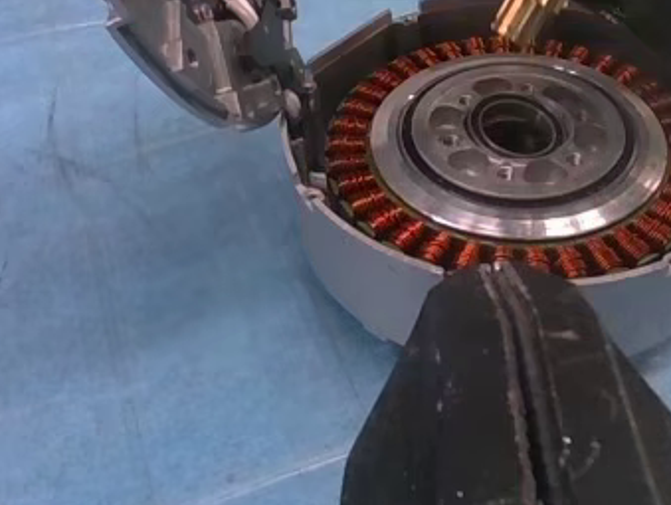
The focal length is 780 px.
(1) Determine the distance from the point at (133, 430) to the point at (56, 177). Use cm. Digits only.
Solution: 8.2
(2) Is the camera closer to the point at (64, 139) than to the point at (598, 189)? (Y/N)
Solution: N.
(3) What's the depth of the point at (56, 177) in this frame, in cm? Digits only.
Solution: 20.0
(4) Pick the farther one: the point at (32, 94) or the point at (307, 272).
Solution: point at (32, 94)
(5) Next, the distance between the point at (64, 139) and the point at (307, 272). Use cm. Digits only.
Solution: 8.5
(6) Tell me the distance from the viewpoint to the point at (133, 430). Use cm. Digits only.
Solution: 14.6
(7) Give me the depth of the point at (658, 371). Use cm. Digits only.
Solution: 13.9
